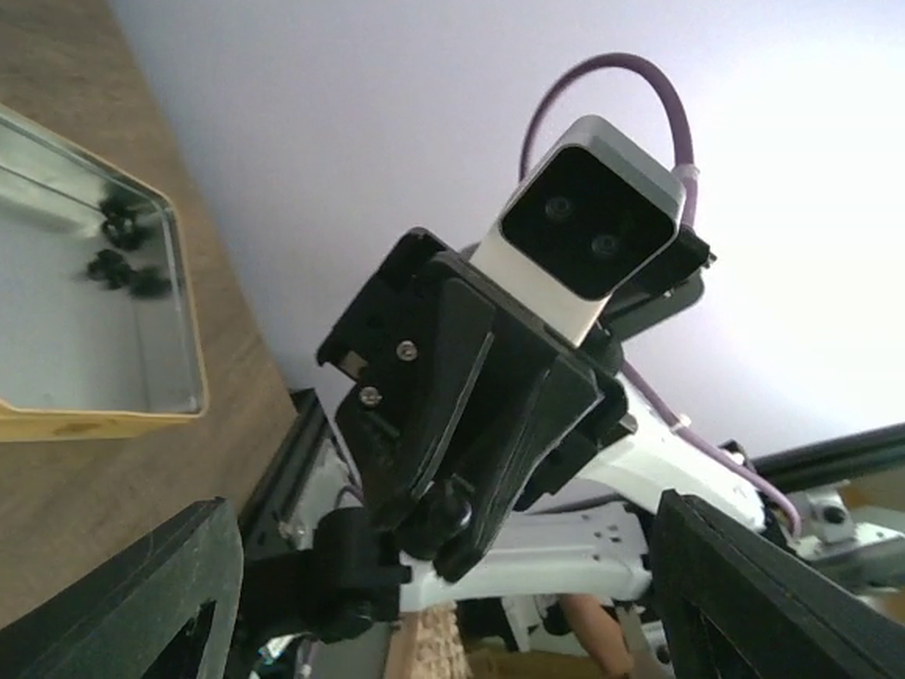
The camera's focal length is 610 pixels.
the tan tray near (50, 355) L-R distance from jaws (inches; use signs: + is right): -10.2
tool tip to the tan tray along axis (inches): 11.0
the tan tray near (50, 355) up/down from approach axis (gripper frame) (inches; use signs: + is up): -4.9
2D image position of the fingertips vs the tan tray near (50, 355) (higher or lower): lower
